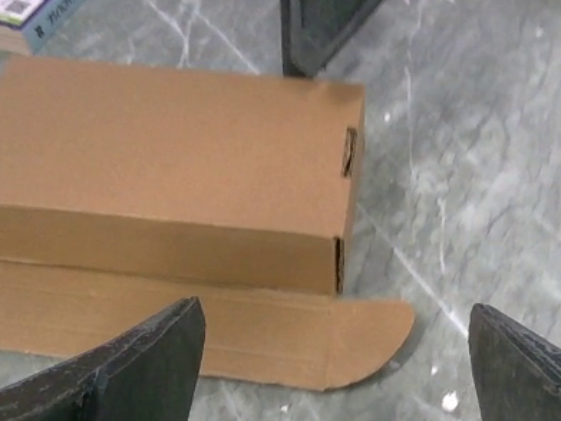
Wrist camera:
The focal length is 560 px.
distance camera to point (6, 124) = 0.275m.
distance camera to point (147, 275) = 0.277m.
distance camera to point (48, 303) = 0.273m.
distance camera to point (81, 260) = 0.277m.
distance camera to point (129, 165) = 0.256m.
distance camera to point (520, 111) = 0.330m.
